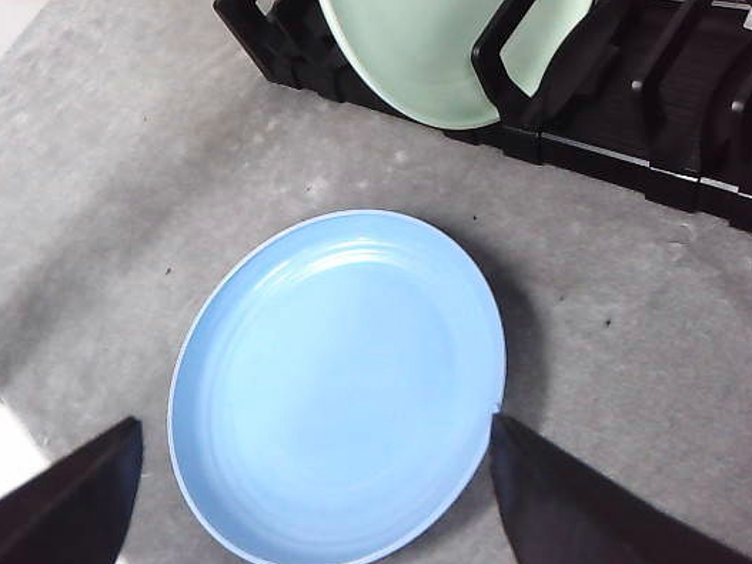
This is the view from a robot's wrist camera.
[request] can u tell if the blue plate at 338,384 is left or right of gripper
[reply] Right.
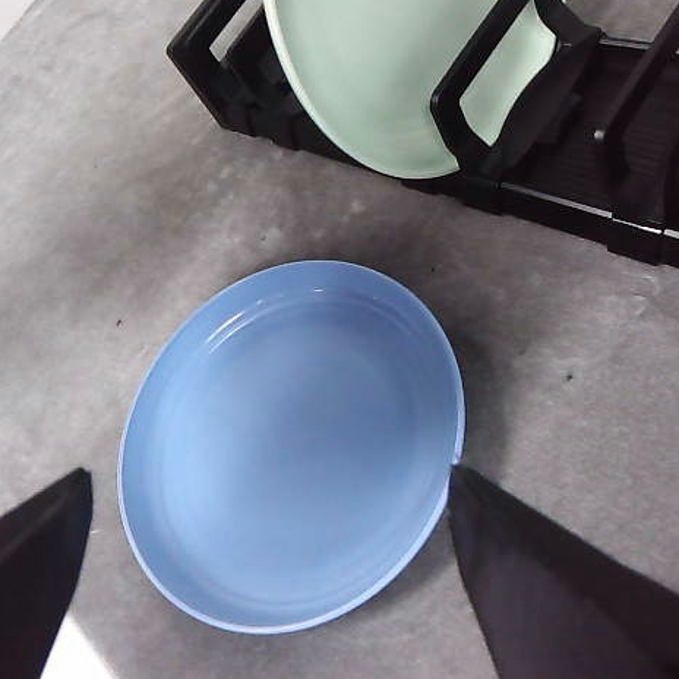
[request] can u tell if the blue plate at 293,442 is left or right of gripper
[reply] Right.
